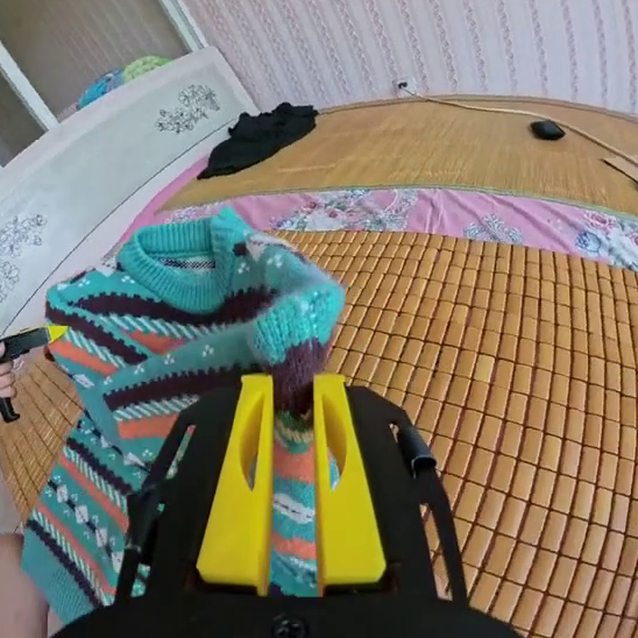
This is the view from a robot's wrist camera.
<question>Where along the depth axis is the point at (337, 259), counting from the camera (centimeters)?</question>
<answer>60.3 cm</answer>
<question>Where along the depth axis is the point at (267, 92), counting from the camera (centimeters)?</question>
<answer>151.9 cm</answer>
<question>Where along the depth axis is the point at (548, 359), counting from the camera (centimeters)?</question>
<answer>35.3 cm</answer>
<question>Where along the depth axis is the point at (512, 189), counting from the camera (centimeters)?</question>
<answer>60.9 cm</answer>
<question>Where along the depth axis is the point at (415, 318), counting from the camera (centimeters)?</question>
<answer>45.8 cm</answer>
